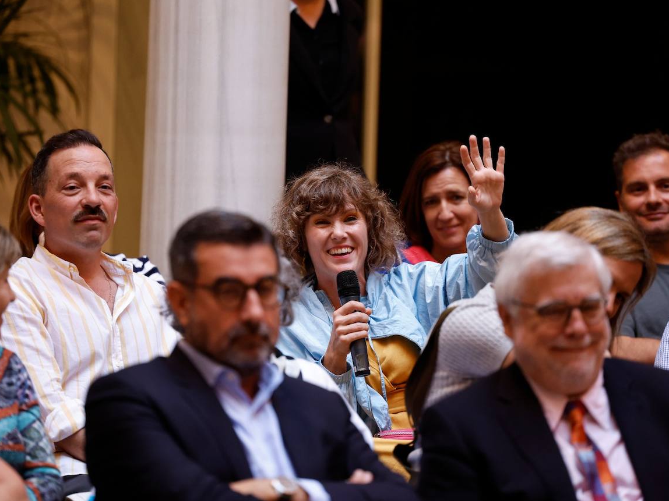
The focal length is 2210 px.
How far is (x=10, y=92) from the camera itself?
33.7 feet

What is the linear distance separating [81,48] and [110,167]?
14.0 ft

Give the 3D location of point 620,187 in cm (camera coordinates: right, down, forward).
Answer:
(118, -26, 905)

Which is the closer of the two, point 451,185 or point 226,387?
point 226,387

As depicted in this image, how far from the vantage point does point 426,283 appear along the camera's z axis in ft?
23.8

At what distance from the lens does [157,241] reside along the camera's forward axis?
843 cm

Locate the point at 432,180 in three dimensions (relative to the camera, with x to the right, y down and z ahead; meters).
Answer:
(0.39, -0.28, 8.72)

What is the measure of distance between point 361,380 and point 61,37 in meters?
4.85

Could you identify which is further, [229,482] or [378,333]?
[378,333]

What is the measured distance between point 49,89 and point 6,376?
5.35m

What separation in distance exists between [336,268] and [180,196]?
1367 millimetres

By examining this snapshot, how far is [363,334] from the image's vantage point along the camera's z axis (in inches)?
246

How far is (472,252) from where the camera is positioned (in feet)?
22.1

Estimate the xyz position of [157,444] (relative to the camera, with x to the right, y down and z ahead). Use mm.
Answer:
(-322, 354, 4013)

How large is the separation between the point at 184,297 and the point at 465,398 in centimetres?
60

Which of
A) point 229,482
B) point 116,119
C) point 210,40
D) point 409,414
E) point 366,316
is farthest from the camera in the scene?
point 116,119

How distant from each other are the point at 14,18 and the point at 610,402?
19.9 feet

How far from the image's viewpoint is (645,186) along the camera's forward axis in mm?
8834

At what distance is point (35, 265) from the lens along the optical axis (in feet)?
21.4

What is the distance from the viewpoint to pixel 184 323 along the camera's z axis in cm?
440

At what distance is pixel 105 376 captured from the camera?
4267 mm

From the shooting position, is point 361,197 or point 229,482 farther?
point 361,197

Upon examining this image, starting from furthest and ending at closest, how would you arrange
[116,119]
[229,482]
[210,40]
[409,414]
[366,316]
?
[116,119]
[210,40]
[366,316]
[409,414]
[229,482]
